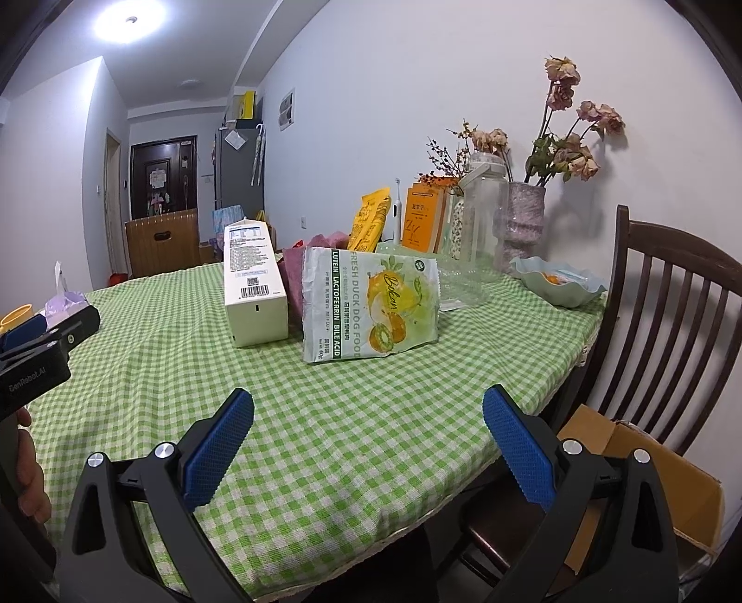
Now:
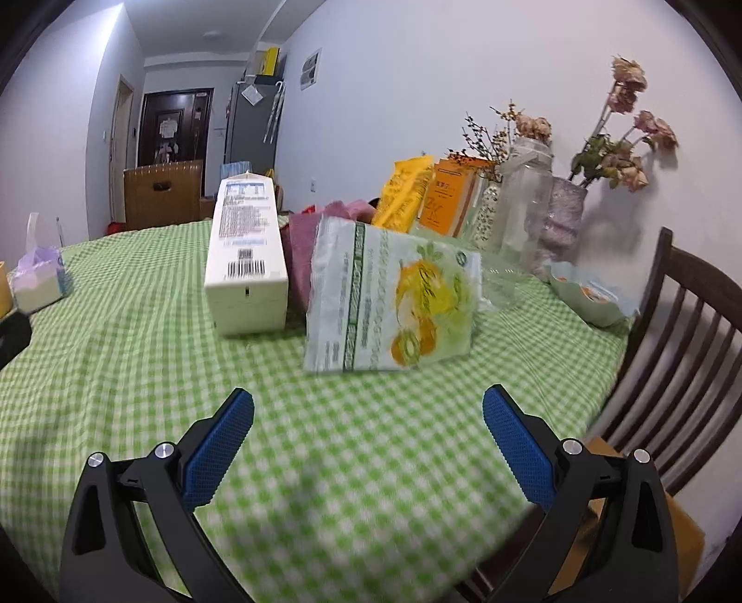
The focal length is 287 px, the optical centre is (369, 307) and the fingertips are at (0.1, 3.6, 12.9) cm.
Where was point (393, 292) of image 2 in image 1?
[365, 297]
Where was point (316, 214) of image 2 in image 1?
[303, 247]
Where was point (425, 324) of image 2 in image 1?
[394, 319]
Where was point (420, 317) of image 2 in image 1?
[390, 314]
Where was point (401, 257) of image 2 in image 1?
[369, 270]
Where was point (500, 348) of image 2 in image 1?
[465, 333]
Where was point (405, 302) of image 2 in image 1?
[376, 303]
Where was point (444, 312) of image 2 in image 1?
[409, 308]
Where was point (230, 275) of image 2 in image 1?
[243, 297]
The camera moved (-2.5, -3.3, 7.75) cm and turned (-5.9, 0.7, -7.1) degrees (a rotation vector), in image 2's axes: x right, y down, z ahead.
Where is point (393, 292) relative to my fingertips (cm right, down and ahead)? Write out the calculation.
In image 1: (365, 297)
Lens distortion: small
Corrected for the turn = (365, 297) rotated by (5.9, -0.7, 7.1) degrees = (365, 267)
Parallax in x = 365 − 393 = -28 px
Pixels from centre = 365 − 369 = -4 px
Depth = (focal length × move right − pixels from centre × move ahead) ÷ parallax = (287 × (-2.5) − (-4) × 7.75) ÷ (-28) = (-717.5 − (-31)) ÷ (-28) = -686.5 ÷ (-28) = 24.5 cm
Right of the camera = (x − centre x) × depth ÷ focal length = (393 − 369) × 24.5 ÷ 287 = 2.0 cm
Down from the camera = (y − centre y) × depth ÷ focal length = (292 − 307) × 24.5 ÷ 287 = -1.3 cm
Offset = (right, down, depth) − fingertips = (2.0, -1.3, 24.5) − (0.1, 3.6, 12.9) = (1.9, -4.9, 11.6) cm
Between the fingers? no
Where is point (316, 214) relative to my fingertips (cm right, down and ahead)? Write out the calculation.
In image 1: (303, 247)
Lens distortion: small
Corrected for the turn = (303, 247) rotated by (5.9, -0.7, 7.1) degrees = (307, 207)
Parallax in x = 307 − 316 = -9 px, too small to triangulate
Estimated depth ≈ 29.9 cm
Right of the camera ≈ -5.7 cm
Down from the camera ≈ -10.2 cm
Offset = (right, down, depth) − fingertips = (-5.7, -10.2, 29.9) − (0.1, 3.6, 12.9) = (-5.8, -13.8, 17.0) cm
Between the fingers? no
